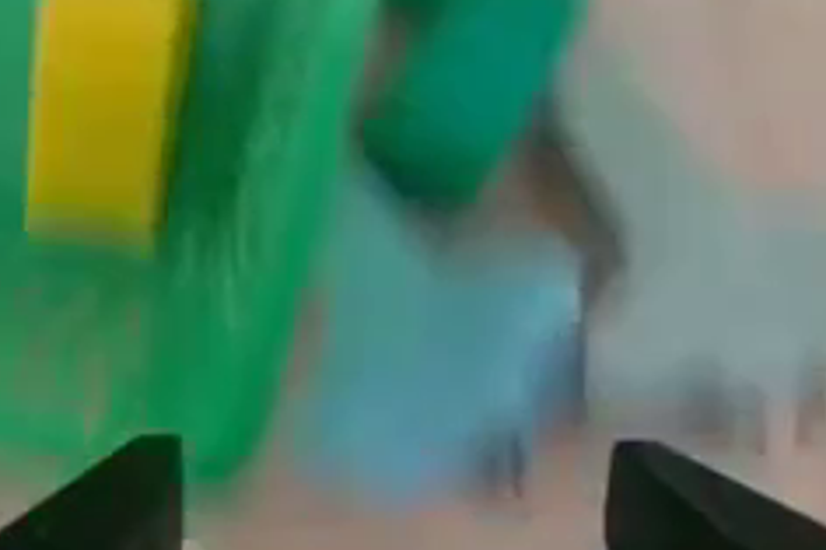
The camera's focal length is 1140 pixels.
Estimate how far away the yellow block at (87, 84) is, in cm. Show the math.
Physical span ~ 1.7 cm
Endpoints: (37, 78), (179, 96)
Span in the image = sqrt((179 - 37)**2 + (96 - 78)**2) = 143 px
Distance from the camera = focal length * physical span / span in the image = 1140 * 1.7 / 143 = 13.6 cm
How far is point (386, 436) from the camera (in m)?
0.158
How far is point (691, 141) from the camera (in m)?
0.163
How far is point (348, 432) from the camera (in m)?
0.159
